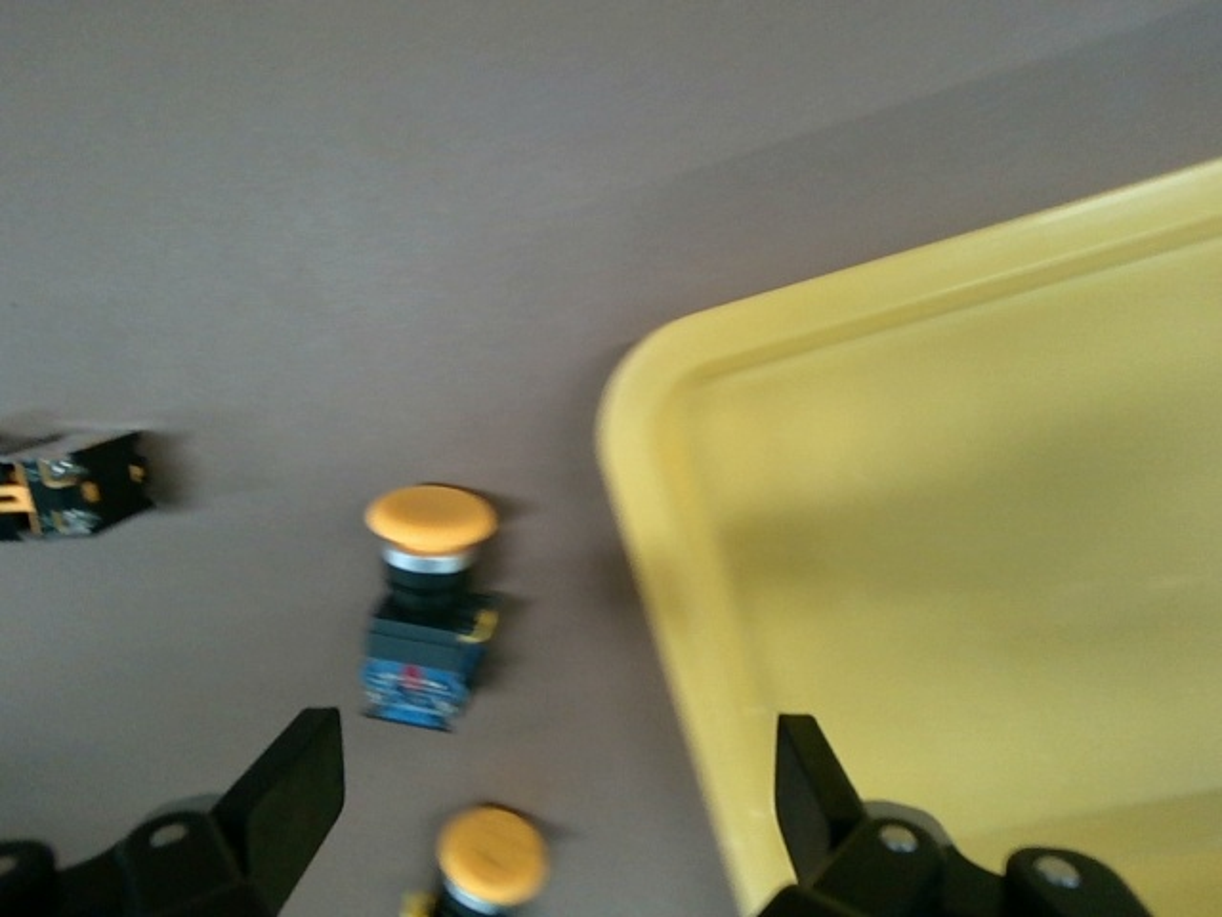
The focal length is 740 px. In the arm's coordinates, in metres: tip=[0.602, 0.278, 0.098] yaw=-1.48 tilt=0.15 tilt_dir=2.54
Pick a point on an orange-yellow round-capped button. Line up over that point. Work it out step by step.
Orange-yellow round-capped button: pixel (434, 520)
Where the gripper would land: (609, 564)
Gap right in the picture ~ -0.054 m
Gap up in the picture ~ 0.023 m
Picture right, in the arm's axes = (cos(yaw), sin(yaw)) = (cos(-1.48), sin(-1.48)) = (0.091, -0.996)
Picture up, in the arm's axes = (-sin(yaw), cos(yaw)) = (0.996, 0.091)
Move = gap right * picture right + gap up * picture up = -0.054 * (0.091, -0.996) + 0.023 * (0.996, 0.091) = (0.018, 0.056) m
New position = tip + move = (0.602, 0.278) + (0.018, 0.056) = (0.620, 0.334) m
Distance to move = sqrt(0.018**2 + 0.056**2) = 0.059 m
Lined up to begin with (within 0.02 m)? 0.059 >= 0.02, so no
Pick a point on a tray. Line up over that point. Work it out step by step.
Tray: pixel (913, 482)
Where the gripper would land: (609, 564)
Gap right in the picture ~ 0.103 m
Gap up in the picture ~ 0.031 m
Picture right, in the arm's axes = (cos(yaw), sin(yaw)) = (cos(-1.48), sin(-1.48)) = (0.091, -0.996)
Picture up, in the arm's axes = (-sin(yaw), cos(yaw)) = (0.996, 0.091)
Move = gap right * picture right + gap up * picture up = 0.103 * (0.091, -0.996) + 0.031 * (0.996, 0.091) = (0.040, -0.100) m
New position = tip + move = (0.602, 0.278) + (0.040, -0.100) = (0.642, 0.178) m
Distance to move = sqrt(0.040**2 + (-0.100)**2) = 0.108 m
Lined up to begin with (within 0.02 m)? 0.108 >= 0.02, so no
